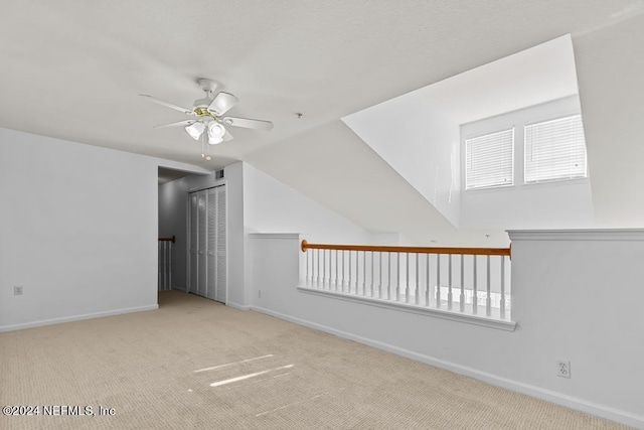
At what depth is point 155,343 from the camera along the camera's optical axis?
3553 millimetres

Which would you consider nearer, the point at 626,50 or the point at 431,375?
the point at 626,50

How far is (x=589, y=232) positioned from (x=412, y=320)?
1539mm

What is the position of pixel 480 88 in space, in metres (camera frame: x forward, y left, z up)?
(4.01, -1.86, 1.49)

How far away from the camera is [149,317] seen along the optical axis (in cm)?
465

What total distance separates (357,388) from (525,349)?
124cm

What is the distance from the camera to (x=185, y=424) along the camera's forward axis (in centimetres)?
206

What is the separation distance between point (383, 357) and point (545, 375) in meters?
1.26

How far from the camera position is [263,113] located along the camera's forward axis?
3439mm

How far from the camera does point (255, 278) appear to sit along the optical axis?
5156mm

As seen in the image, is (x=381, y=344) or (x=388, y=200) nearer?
(x=381, y=344)

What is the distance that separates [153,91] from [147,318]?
312 centimetres

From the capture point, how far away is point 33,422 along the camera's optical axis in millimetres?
2094

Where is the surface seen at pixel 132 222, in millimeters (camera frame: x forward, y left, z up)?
(5012, 2783, -103)

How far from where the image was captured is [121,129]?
3.91 m

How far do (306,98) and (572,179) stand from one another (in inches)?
131

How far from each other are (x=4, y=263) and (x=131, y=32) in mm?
3611

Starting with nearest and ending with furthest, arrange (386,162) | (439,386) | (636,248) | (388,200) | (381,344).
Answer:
(636,248) → (439,386) → (381,344) → (386,162) → (388,200)

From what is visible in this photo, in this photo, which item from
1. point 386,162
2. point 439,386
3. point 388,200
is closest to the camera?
point 439,386

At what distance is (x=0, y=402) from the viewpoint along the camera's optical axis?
232cm

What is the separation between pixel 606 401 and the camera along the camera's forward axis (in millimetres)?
2133

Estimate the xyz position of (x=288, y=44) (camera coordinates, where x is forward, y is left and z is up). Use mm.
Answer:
(2215, 219, 1103)
